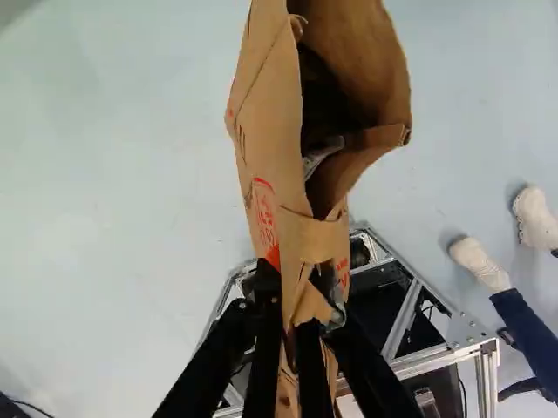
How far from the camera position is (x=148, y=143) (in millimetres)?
723

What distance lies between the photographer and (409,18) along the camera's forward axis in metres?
0.622

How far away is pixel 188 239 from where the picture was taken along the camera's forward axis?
0.839 meters

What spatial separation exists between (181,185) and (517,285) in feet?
4.946

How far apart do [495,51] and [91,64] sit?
1314 mm

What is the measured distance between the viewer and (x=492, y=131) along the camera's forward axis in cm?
72.5

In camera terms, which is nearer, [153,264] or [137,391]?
[153,264]

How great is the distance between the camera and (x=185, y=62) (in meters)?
0.650

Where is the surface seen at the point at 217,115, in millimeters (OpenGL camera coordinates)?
(-233, 344, -700)

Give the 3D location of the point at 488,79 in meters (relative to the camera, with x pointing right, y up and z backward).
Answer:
(0.678, 0.463, -0.674)

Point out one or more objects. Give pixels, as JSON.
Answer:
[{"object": "bag", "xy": [266, 147]}]

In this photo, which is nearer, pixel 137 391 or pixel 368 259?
pixel 368 259

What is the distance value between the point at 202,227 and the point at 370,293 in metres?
0.640

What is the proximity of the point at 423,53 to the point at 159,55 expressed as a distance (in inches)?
32.87

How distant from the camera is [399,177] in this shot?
77.2 centimetres

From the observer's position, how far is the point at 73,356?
1027 millimetres

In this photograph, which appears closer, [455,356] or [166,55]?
[455,356]

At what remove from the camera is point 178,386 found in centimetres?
8.3
